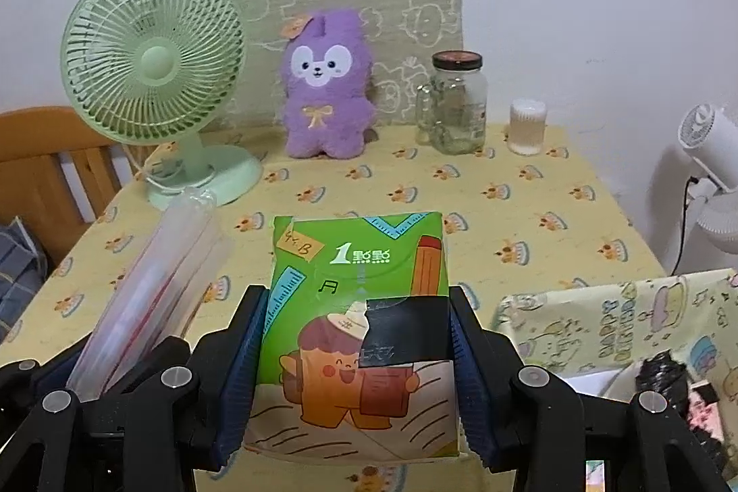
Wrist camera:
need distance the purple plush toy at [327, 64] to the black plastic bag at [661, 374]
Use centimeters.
53.5 cm
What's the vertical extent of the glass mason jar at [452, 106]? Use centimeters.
13.7 cm
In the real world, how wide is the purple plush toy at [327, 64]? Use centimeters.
11.9 cm
